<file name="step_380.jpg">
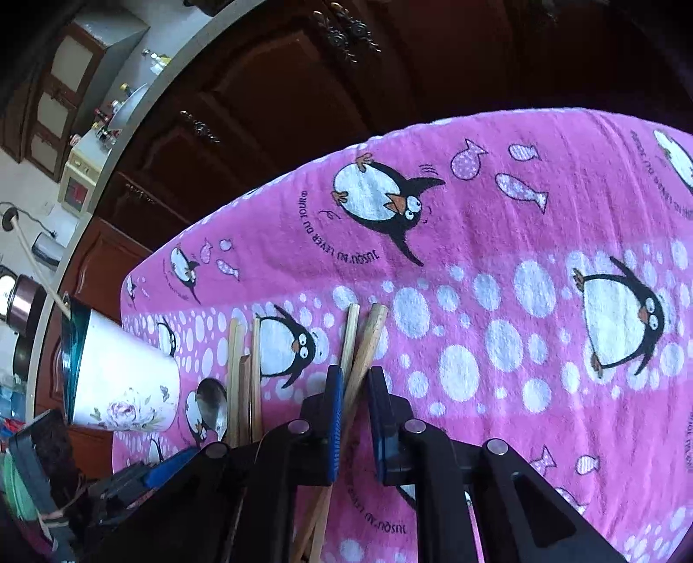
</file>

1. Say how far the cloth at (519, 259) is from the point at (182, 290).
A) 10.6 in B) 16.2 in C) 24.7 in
A) 10.6 in
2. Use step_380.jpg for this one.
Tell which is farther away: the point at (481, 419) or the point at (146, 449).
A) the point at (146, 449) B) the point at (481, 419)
A) the point at (146, 449)
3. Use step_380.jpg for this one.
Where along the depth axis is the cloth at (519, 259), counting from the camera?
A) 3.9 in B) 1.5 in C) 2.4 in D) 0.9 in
A) 3.9 in
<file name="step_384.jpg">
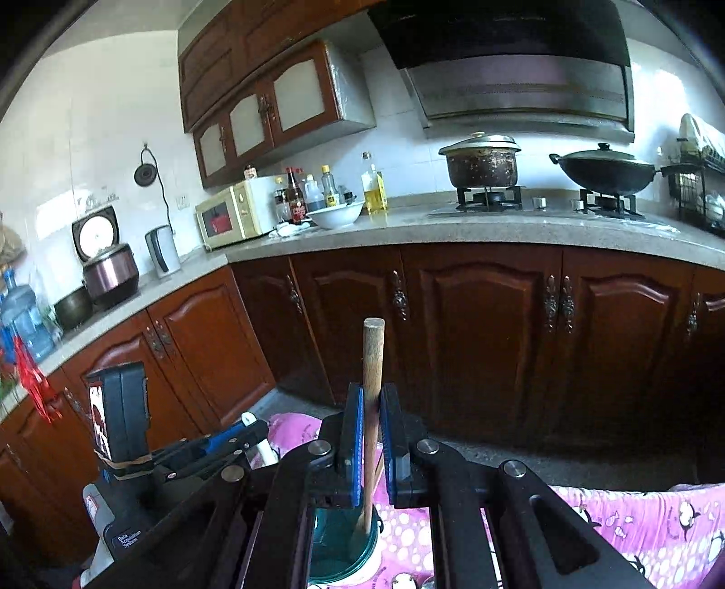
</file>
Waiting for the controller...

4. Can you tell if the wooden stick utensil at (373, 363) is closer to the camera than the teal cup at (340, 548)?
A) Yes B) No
A) Yes
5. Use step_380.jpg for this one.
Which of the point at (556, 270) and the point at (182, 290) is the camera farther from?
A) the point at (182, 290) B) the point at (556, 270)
A) the point at (182, 290)
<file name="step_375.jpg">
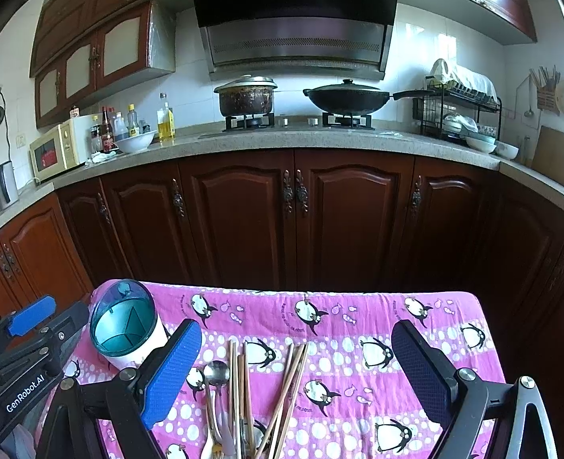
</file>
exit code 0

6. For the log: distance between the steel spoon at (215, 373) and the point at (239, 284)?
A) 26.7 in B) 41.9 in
A) 26.7 in
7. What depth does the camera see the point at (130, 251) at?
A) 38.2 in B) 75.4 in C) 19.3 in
A) 38.2 in
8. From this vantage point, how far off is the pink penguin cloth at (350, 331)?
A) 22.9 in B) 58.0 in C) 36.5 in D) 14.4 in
D) 14.4 in
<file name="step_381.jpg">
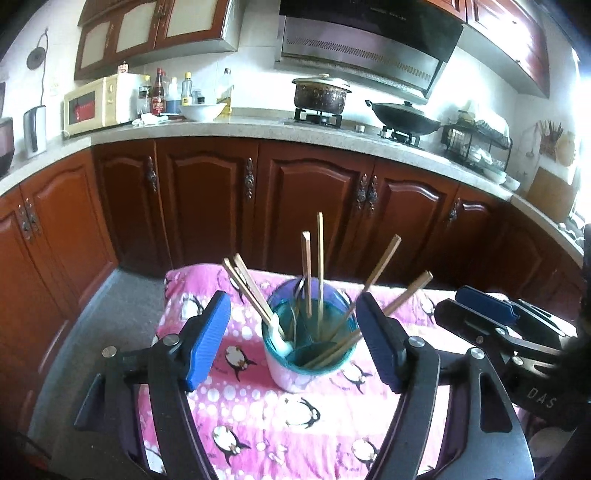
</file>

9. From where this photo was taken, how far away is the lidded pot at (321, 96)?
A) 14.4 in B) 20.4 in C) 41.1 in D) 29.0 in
D) 29.0 in
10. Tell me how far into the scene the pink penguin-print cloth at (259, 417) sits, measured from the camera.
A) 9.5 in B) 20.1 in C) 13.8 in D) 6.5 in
A) 9.5 in
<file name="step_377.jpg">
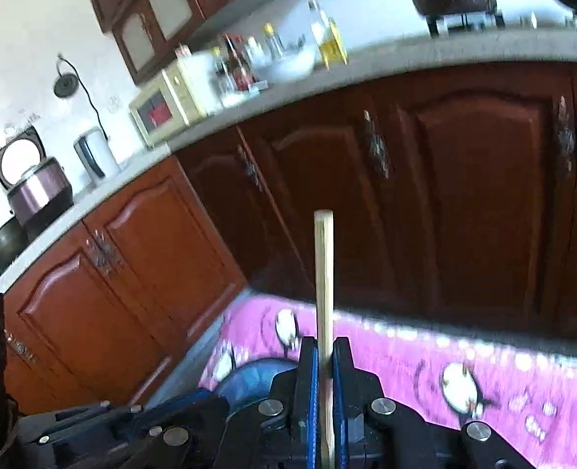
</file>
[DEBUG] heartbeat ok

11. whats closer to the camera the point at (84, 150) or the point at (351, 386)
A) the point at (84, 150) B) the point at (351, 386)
B) the point at (351, 386)
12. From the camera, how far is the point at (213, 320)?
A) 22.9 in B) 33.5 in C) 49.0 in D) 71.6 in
C) 49.0 in
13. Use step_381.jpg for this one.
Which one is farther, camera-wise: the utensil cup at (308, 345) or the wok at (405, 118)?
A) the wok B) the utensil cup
A) the wok
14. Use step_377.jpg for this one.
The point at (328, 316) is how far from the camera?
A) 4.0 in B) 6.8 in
A) 4.0 in
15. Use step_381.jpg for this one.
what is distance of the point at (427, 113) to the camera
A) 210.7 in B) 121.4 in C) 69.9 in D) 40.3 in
D) 40.3 in
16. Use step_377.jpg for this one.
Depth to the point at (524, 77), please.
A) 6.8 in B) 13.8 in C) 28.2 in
B) 13.8 in
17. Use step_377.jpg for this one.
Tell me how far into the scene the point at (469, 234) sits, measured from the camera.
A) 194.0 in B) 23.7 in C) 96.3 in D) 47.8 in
B) 23.7 in
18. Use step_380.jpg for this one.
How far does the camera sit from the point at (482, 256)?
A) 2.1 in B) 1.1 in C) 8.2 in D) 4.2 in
D) 4.2 in
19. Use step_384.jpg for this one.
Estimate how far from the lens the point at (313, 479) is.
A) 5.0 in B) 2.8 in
B) 2.8 in
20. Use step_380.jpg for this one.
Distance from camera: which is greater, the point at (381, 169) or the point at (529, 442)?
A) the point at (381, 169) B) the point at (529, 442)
A) the point at (381, 169)
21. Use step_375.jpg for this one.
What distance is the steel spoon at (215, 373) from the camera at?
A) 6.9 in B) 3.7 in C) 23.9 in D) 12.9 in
D) 12.9 in
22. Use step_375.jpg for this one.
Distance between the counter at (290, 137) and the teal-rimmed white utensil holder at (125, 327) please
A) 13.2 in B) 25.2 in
B) 25.2 in
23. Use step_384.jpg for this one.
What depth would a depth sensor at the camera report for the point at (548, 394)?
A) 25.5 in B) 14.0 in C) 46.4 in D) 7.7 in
A) 25.5 in
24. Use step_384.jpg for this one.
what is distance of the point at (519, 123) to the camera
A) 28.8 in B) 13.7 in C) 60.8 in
A) 28.8 in
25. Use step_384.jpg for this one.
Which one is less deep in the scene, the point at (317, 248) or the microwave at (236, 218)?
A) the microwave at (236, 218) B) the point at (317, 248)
B) the point at (317, 248)
